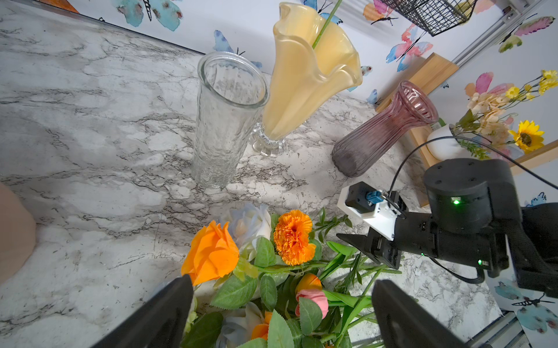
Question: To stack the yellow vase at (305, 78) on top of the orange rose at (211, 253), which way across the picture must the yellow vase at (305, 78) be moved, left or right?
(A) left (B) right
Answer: A

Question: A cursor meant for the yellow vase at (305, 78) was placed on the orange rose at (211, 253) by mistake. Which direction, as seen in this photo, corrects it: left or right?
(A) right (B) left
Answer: A

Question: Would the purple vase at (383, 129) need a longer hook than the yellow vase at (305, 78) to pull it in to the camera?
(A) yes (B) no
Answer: A

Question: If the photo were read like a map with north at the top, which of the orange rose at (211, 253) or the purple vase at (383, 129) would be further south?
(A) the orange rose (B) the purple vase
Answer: A

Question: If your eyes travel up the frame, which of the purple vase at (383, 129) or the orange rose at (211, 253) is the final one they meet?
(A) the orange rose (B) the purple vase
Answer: B

